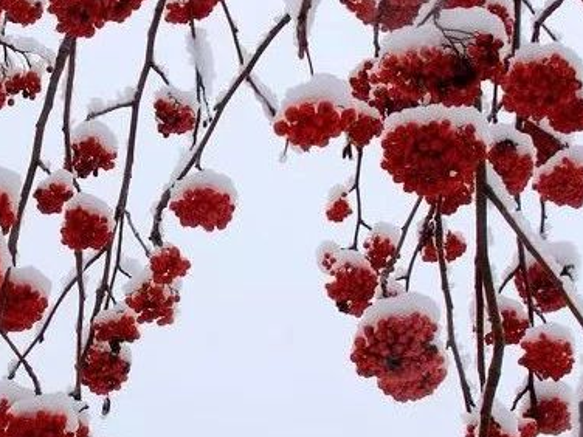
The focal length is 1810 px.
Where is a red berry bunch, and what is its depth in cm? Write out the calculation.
Position in the image: (434, 154)
Endpoints: (391, 116), (472, 186)
Span in the image = sqrt((472 - 391)^2 + (186 - 116)^2) = 107 px
Physical span: about 9.5 cm
Distance from the camera = focal length * physical span / span in the image = 1810 * 9.5 / 107 = 160.7 cm
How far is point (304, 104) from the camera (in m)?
1.859
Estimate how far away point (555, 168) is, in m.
2.085
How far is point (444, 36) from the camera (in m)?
1.635
